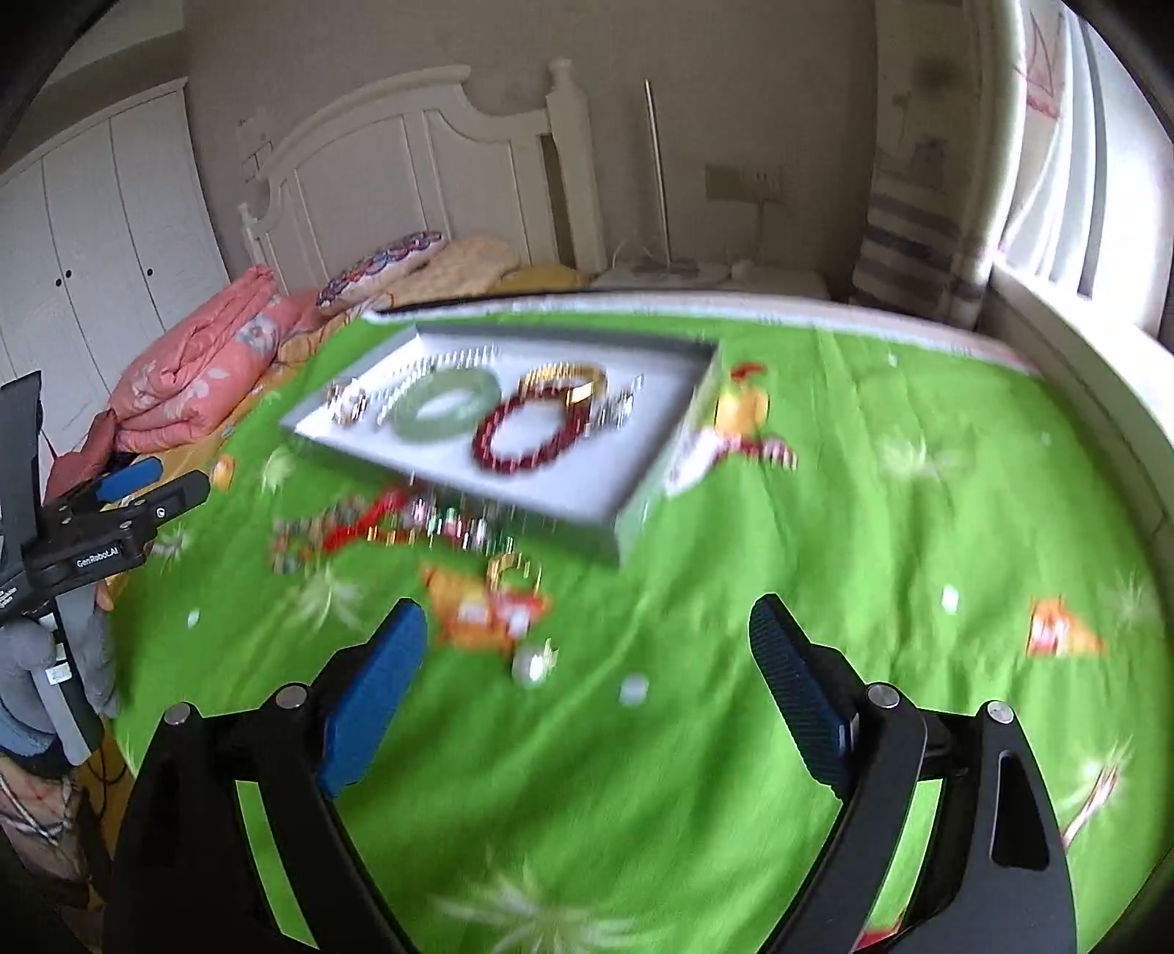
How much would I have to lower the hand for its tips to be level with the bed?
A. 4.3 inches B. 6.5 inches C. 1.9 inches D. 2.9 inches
C
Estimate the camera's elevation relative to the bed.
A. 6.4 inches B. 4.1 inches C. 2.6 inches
A
